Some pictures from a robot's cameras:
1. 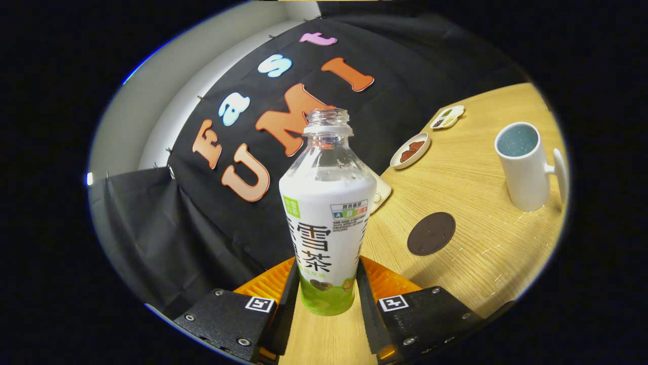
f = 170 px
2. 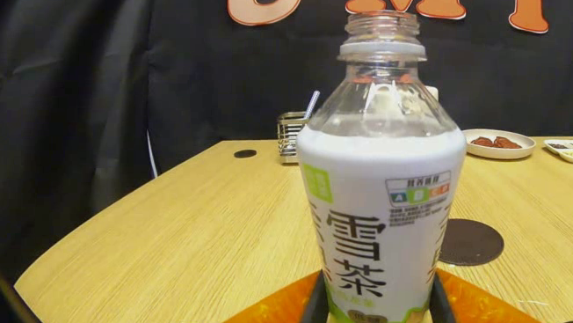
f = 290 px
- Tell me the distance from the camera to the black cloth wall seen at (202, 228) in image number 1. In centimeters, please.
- 76.2 centimetres
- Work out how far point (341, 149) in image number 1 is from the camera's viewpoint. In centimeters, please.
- 9.3 centimetres
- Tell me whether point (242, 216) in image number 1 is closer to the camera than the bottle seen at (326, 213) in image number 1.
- No
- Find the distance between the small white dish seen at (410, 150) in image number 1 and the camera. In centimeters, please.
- 57.4 centimetres
